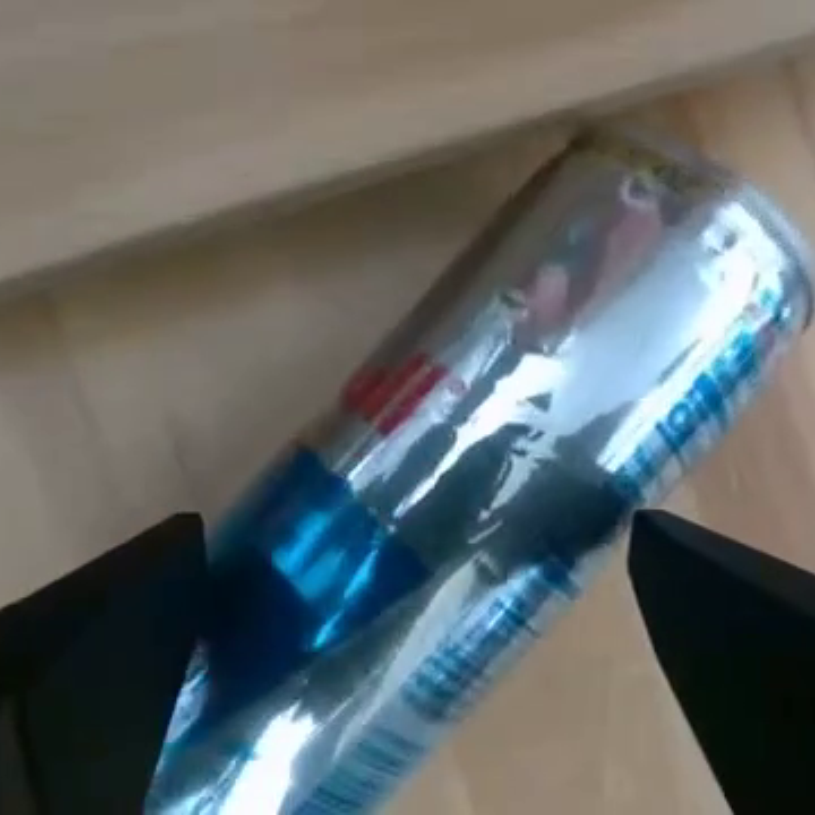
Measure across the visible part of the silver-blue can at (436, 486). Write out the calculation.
Physical size ≈ 4.6 cm
Endpoints: (338, 398), (565, 603)
Size in pixels = √((565 - 338)² + (603 - 398)²) = 306 px
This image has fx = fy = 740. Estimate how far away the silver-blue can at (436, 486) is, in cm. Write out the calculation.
Distance from the camera = focal length · physical size / size in pixels = 740 · 4.6 / 306 = 11.1 cm
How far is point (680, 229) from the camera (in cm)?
10.4
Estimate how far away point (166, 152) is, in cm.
11.5
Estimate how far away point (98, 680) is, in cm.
7.2
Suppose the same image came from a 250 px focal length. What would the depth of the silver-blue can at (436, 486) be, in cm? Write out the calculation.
Distance from the camera = focal length · physical size / size in pixels = 250 · 4.6 / 306 = 3.8 cm
